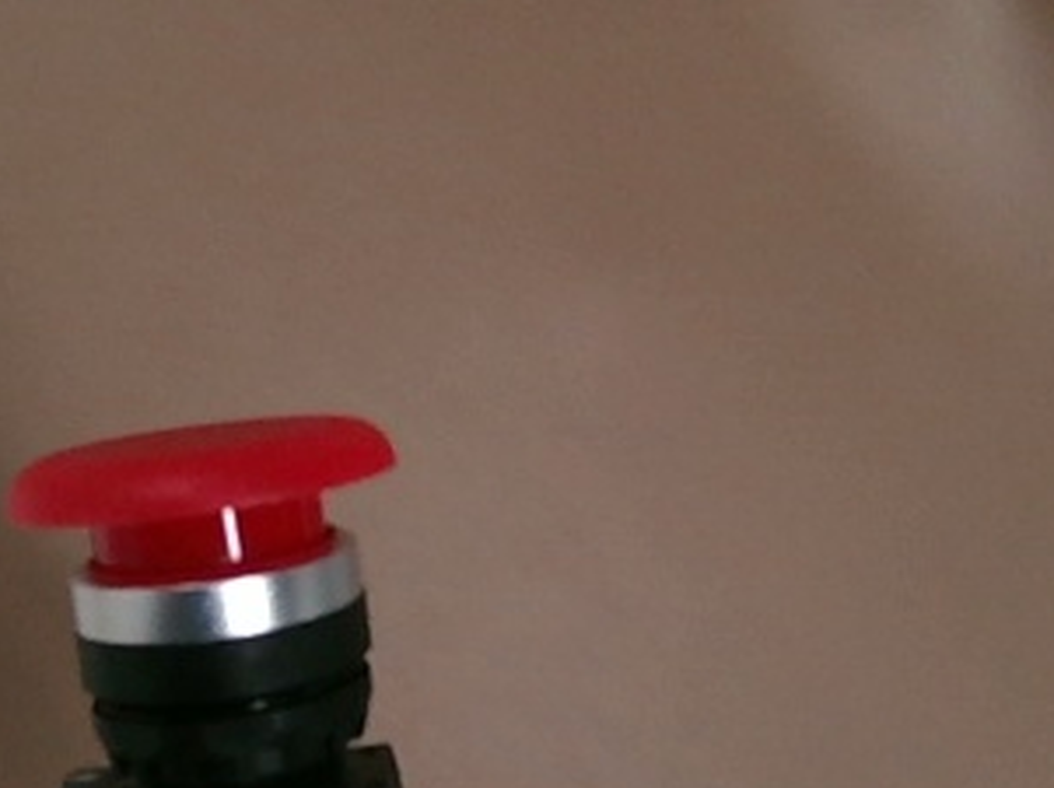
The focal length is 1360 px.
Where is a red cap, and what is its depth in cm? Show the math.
Pixel: (183, 506)
Opposite edges: (36, 525), (355, 483)
Apparent size = √((355 - 36)² + (525 - 483)²) = 322 px
True size ≈ 3.4 cm
Distance from the camera = focal length × true size / apparent size = 1360 × 3.4 / 322 = 14.4 cm
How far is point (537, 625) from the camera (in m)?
0.45
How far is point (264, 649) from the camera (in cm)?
13.4
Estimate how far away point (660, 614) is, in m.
0.45
